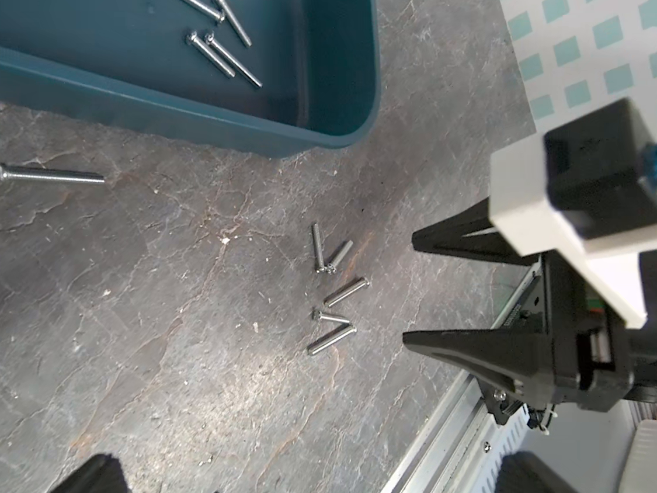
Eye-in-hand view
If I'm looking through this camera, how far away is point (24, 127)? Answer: roughly 17.3 centimeters
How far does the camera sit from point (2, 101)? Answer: roughly 16.3 centimeters
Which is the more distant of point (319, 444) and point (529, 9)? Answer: point (529, 9)
